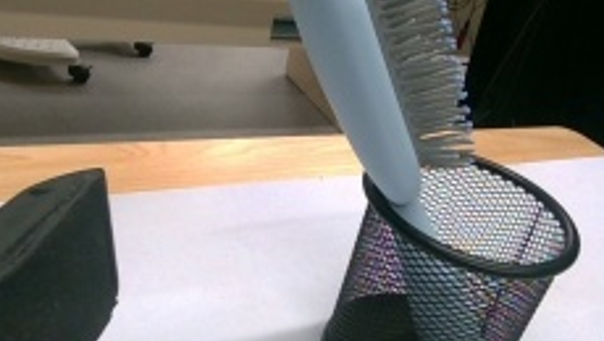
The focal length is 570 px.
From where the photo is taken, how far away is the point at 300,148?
48.3 cm

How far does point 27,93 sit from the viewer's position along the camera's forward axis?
1.696 metres

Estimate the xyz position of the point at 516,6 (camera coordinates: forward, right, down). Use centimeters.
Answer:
(138.0, 53.1, -40.8)

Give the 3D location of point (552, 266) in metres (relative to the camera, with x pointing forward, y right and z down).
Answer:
(0.204, 0.091, 0.035)

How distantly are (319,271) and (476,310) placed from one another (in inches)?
5.03

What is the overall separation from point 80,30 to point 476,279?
4.224ft

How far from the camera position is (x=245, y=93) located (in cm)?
200.7

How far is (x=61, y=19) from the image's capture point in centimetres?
126.9

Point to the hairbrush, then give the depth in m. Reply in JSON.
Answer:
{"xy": [355, 9], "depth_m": 0.151}

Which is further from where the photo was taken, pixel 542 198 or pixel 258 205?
pixel 258 205

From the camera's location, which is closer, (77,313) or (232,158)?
(77,313)

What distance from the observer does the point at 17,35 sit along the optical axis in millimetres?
1252

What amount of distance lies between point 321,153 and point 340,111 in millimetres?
305

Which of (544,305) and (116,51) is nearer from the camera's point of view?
(544,305)

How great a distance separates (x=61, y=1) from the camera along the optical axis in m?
1.247

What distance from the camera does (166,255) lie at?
312mm

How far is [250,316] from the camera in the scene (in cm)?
28.6

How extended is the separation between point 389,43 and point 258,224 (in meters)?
0.206
